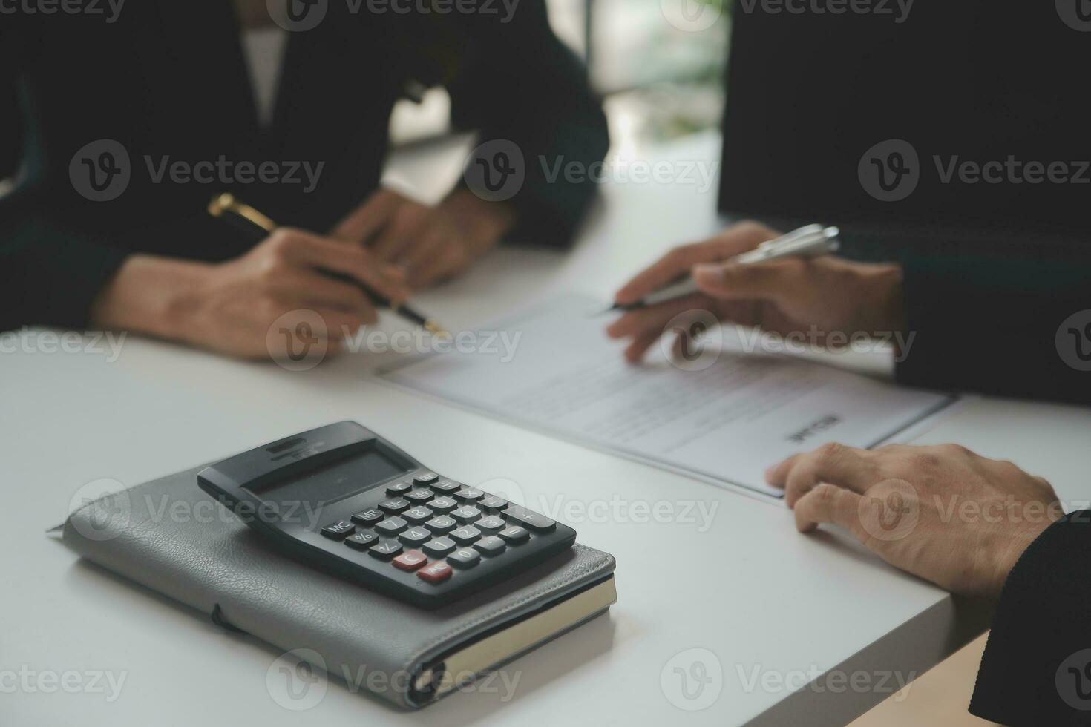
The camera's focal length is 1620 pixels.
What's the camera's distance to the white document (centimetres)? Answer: Maybe 79.9 centimetres.
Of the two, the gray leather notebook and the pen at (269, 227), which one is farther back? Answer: That would be the pen.
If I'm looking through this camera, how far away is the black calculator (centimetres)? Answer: 63.0 centimetres, roughly.
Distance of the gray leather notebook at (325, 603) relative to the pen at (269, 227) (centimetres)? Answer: About 33.7 centimetres apart.
